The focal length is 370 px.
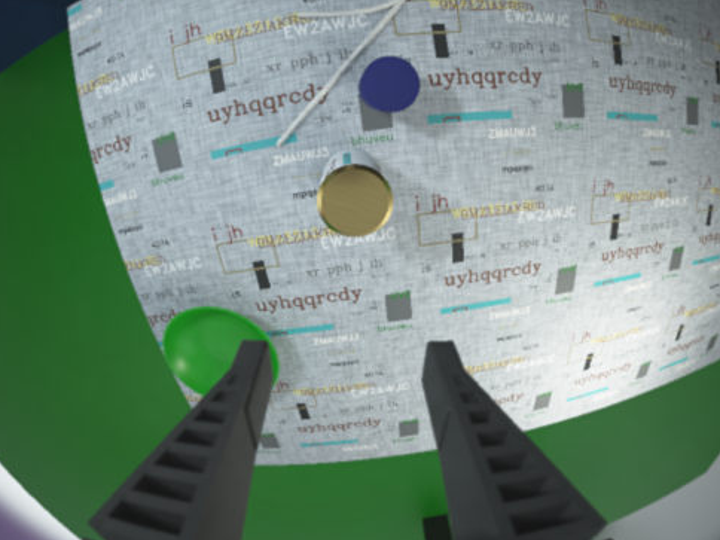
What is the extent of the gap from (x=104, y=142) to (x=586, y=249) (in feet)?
2.241

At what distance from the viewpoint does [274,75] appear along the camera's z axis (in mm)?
364

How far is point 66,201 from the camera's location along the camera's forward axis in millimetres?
1265

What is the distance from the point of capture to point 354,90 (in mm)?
376

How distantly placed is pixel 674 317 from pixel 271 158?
2.535 feet

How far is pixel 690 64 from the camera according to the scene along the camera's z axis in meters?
0.342

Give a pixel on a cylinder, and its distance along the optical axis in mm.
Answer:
(389,85), 311 mm

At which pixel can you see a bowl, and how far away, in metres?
[209,344], 0.510 metres

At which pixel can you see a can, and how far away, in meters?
[354,194], 0.306 meters

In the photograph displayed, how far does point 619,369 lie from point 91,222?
1890mm

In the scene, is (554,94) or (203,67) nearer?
(203,67)

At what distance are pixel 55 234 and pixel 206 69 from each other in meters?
1.594

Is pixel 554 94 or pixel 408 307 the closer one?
pixel 554 94

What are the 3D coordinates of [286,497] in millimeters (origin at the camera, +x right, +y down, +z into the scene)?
(-505, 1584, 2195)

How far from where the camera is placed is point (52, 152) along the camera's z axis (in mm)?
1164

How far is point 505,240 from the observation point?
46.1cm

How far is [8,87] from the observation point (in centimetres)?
99.4

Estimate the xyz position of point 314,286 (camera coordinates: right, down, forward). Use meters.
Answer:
(-0.059, 0.021, 0.479)

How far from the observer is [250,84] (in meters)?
0.367
